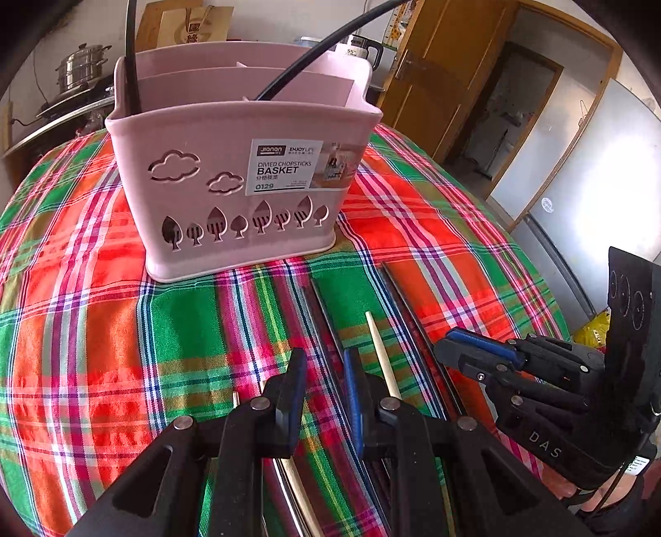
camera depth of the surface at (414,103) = 104.1 cm.
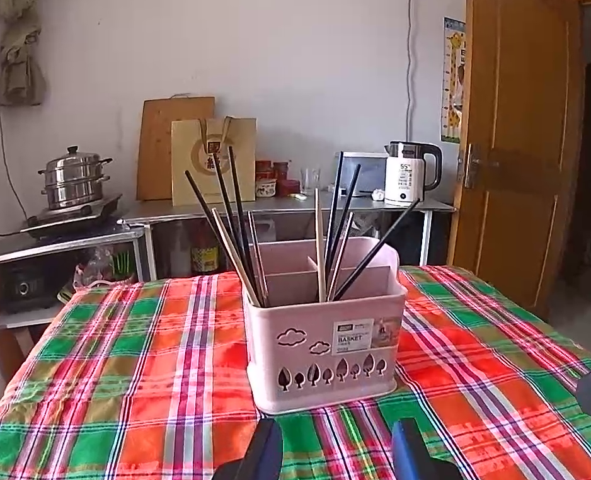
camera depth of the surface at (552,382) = 35.4 cm.
